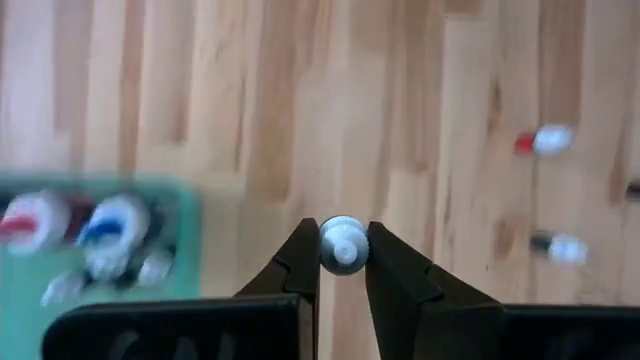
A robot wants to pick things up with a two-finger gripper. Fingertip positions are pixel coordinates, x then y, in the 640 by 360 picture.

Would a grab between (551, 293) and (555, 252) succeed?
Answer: No

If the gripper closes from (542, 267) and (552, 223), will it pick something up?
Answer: Yes

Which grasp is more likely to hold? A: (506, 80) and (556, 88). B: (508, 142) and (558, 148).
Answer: B

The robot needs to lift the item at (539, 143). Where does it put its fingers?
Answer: [[520, 124], [553, 155]]

